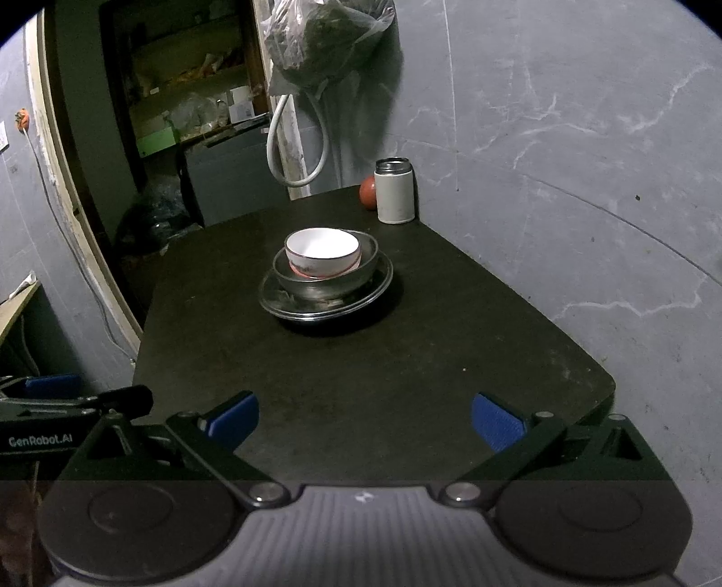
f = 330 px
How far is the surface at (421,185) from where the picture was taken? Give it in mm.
roughly 533 mm

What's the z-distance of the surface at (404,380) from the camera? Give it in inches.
roughly 11.9 in

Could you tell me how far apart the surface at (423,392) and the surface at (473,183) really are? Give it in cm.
roughly 28.0 cm

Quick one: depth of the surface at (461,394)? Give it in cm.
roughly 28.1 cm

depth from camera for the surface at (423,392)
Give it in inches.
roughly 11.4 in

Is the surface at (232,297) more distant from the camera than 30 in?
nope

